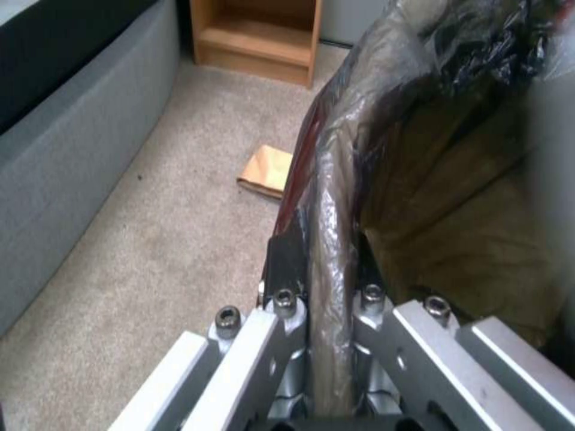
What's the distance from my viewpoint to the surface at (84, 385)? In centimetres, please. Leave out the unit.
44.3

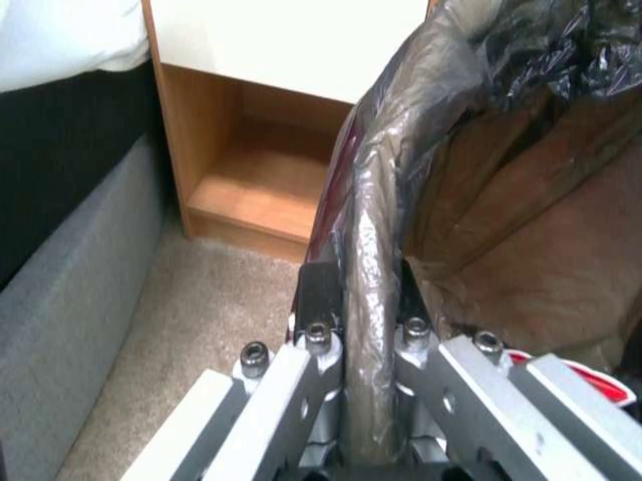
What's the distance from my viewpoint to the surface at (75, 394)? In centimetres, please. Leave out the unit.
42.9

